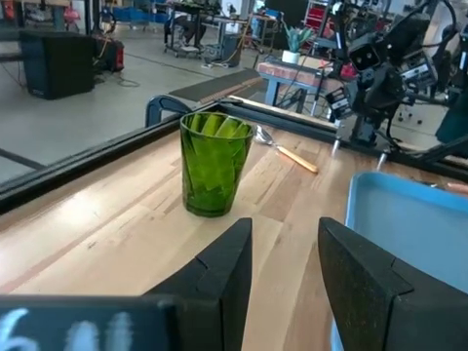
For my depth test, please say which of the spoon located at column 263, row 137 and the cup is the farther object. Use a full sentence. Comparing how far the spoon located at column 263, row 137 and the cup are from the camera, the farther is the spoon.
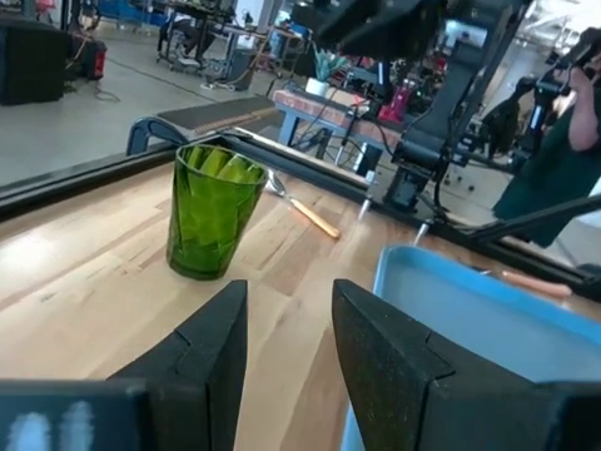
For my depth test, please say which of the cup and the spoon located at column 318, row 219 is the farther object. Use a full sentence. Comparing how far the cup and the spoon located at column 318, row 219 are from the camera, the farther is the spoon.
